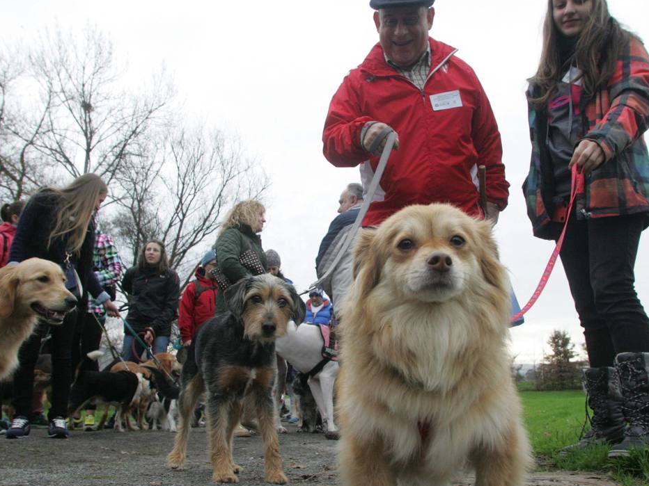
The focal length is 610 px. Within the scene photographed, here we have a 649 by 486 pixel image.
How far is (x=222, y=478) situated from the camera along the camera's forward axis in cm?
395

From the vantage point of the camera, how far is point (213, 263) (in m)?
8.05

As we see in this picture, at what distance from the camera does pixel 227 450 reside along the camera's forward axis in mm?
4124

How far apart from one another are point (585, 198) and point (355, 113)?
4.63 ft

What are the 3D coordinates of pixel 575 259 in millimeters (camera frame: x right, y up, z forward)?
(1562, -106, 3853)

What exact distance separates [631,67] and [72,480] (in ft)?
13.4

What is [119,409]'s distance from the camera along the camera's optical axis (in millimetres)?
9221

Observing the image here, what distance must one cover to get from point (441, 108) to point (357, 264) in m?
1.28

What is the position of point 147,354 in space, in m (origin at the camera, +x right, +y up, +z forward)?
(-2.90, -1.85, 10.01)

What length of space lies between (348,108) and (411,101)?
0.38 metres

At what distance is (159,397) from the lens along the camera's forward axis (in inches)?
386

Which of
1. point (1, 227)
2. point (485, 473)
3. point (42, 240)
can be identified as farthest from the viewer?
point (1, 227)

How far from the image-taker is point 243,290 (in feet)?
15.2

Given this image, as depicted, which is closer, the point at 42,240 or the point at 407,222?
the point at 407,222

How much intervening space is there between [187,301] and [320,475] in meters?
5.04

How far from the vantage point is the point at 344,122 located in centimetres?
368

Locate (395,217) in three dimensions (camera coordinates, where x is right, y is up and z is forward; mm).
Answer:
(316, 113, 2739)

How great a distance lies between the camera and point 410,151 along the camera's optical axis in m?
3.60

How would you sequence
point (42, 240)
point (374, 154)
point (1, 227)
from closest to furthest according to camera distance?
point (374, 154), point (42, 240), point (1, 227)

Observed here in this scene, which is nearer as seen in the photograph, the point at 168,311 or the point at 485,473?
the point at 485,473

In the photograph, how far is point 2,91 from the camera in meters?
23.0

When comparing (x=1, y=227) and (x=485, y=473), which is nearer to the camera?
(x=485, y=473)

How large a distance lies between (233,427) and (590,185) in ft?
9.54
